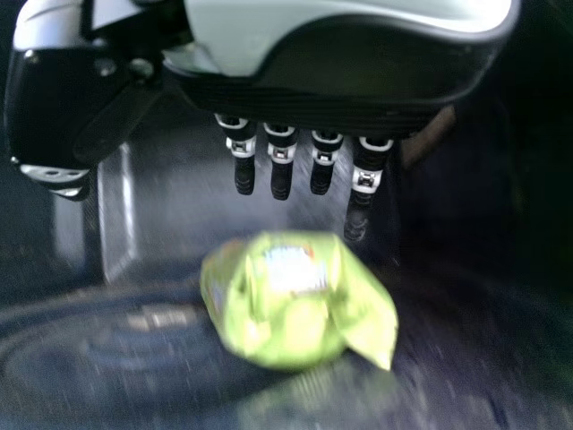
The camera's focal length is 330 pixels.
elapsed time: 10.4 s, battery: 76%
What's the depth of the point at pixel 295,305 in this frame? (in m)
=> 0.101 m.
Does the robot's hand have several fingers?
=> Yes, it has several.
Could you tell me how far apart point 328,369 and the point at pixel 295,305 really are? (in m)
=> 0.023 m.
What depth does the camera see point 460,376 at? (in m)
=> 0.067 m.
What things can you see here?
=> I can see a robotic hand with black fingers, a crumpled yellow-green packet and a dark, shiny surface.
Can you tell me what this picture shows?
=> A black and silver robotic hand hovers above a blurry, crumpled yellow-green packet on a dark surface.
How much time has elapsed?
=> The elapsed time is 10.4 s.
